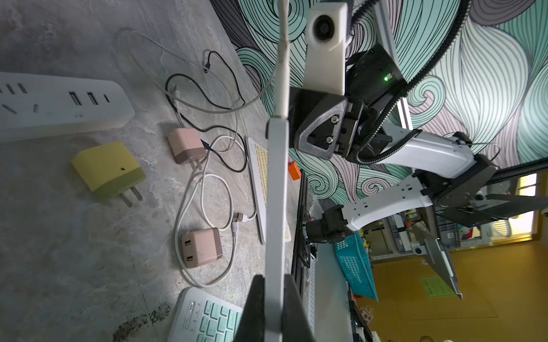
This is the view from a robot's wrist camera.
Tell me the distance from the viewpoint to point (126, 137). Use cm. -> 23.0 cm
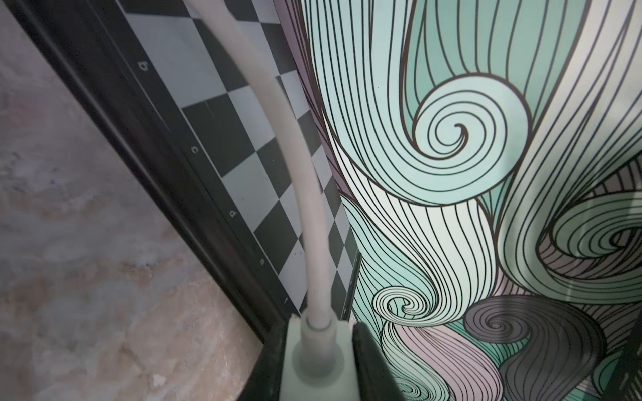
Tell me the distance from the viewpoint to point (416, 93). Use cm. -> 23.8 cm
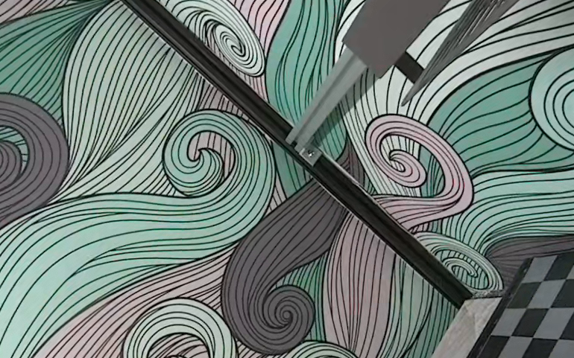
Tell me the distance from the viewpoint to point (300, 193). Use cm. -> 86.1 cm
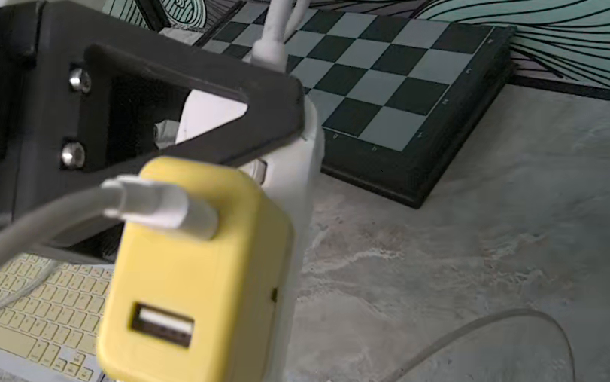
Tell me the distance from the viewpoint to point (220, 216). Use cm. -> 9.5 cm
